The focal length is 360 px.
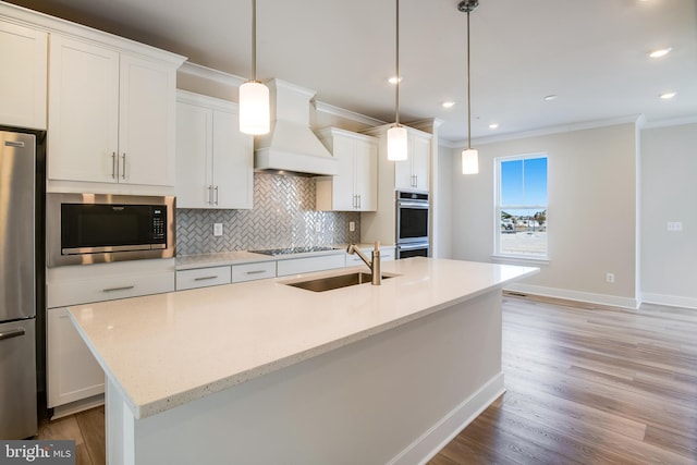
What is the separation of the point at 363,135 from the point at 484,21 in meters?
2.12

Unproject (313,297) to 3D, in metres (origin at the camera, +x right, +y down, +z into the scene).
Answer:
(-0.16, 0.30, 1.67)

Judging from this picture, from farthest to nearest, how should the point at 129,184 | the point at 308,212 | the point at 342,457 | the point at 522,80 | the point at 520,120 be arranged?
the point at 520,120, the point at 308,212, the point at 522,80, the point at 129,184, the point at 342,457

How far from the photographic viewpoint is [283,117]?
352 cm

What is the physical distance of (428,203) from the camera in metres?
4.94

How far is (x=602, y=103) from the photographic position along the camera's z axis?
426 cm

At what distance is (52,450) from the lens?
1.77 metres

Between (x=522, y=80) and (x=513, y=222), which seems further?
(x=513, y=222)

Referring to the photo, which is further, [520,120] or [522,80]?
[520,120]

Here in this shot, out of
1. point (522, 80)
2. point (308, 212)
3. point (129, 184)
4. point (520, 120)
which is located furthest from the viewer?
point (520, 120)

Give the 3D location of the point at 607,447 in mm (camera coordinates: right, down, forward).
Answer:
(1459, 1210, 2029)

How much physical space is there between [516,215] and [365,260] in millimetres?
4692

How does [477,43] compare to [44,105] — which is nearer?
[44,105]

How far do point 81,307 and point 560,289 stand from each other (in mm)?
5939

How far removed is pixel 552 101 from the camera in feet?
13.7

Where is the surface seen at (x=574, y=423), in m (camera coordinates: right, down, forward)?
(1.42, 1.20, 2.26)

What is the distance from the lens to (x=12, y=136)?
1962 mm

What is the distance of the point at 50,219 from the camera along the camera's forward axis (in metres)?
2.17

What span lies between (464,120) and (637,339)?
3298mm

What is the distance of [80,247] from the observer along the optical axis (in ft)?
7.41

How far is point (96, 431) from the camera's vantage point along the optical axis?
7.05 feet

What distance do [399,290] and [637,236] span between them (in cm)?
488

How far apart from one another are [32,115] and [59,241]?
738 mm
